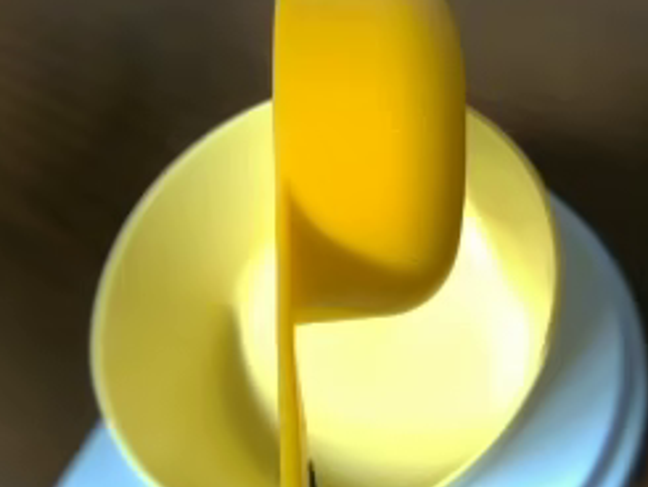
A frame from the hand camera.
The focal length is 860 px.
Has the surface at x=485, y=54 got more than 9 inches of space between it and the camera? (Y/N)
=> Y.
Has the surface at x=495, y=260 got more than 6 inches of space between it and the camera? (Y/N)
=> Y.
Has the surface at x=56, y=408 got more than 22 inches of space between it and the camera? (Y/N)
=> N.
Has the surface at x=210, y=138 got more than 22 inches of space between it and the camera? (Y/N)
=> N.
